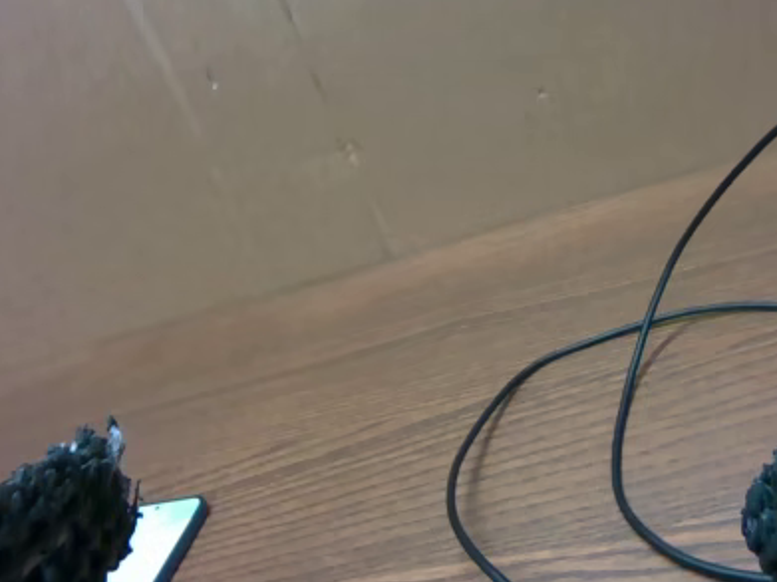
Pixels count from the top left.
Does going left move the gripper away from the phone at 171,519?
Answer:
No
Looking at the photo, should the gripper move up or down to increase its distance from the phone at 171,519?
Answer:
up
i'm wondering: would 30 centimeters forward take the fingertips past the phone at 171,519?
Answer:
Yes
